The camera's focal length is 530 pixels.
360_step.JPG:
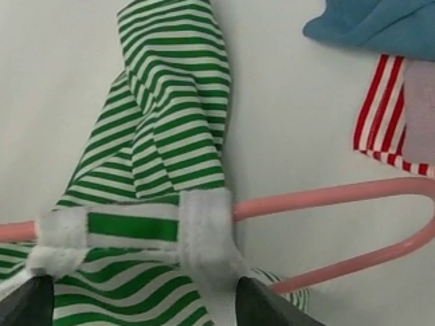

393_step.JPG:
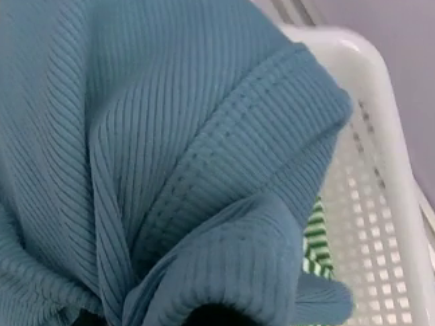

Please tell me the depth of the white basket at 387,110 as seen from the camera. Roughly 40 centimeters.
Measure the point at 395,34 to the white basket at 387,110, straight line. Roughly 14 centimeters.
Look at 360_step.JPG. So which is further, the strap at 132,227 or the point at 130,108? The point at 130,108.
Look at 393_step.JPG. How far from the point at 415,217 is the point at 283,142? Roughly 29 centimeters.
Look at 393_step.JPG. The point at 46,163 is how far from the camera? Roughly 12 centimeters.
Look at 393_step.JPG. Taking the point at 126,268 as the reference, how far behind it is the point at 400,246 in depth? Roughly 27 centimeters.
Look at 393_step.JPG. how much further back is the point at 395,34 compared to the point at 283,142 Roughly 39 centimeters.
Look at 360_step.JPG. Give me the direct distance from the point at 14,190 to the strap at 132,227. Roughly 39 centimeters.
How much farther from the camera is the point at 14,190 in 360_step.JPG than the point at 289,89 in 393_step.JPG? 36 centimeters.
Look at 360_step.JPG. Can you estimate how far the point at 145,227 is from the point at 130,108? Roughly 31 centimeters.
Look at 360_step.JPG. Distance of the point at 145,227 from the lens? Roughly 13 centimeters.
